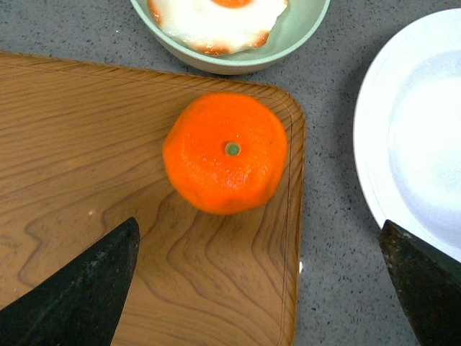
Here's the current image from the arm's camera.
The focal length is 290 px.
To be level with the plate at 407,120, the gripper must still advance 0.15 m.
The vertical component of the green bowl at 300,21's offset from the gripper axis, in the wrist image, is 0.06 m up.
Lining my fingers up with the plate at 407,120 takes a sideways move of 0.14 m right.
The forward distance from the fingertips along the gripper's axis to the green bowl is 0.15 m.
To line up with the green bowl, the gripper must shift right.
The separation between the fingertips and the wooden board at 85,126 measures 0.16 m.
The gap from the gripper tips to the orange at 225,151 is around 0.05 m.
